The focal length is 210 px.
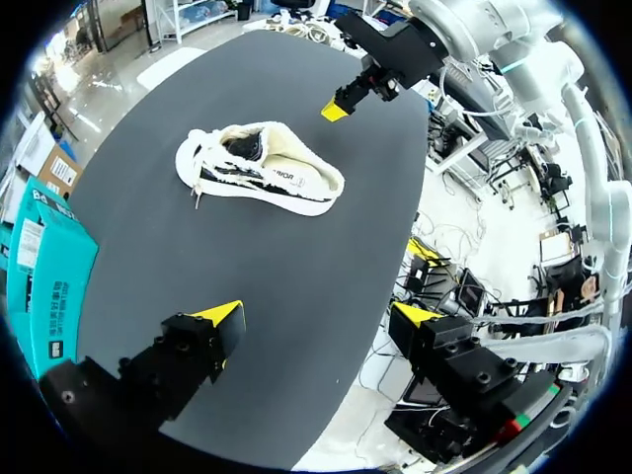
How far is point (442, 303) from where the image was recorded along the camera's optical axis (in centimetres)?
88.0

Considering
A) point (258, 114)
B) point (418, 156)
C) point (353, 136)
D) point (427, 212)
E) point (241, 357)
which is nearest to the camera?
point (241, 357)

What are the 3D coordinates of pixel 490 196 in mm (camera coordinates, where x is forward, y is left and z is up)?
(1711, -1913, 407)

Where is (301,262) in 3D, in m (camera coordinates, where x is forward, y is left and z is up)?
(0.297, 0.023, -0.042)

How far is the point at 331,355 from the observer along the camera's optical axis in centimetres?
27.1

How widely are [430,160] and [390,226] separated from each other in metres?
1.459

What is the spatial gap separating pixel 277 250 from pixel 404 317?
8.90 inches

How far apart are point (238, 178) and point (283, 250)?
119 millimetres

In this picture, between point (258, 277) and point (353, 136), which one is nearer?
point (258, 277)

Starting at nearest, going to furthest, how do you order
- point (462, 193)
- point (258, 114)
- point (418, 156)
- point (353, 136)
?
point (258, 114)
point (353, 136)
point (418, 156)
point (462, 193)

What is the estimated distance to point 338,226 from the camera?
324 mm

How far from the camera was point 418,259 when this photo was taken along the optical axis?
1.114 metres

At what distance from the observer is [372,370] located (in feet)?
3.027

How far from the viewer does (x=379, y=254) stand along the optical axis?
329mm

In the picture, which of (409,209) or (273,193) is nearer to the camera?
(273,193)

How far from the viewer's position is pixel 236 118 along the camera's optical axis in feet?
1.091

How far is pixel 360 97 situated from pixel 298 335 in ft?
1.079

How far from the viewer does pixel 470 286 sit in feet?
2.846

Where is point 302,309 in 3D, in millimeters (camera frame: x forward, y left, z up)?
(280, 22, -108)

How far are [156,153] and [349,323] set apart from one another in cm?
44.5

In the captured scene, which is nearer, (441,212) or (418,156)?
(418,156)

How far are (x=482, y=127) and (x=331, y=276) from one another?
134.9 cm

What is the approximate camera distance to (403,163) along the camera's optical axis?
15.65 inches
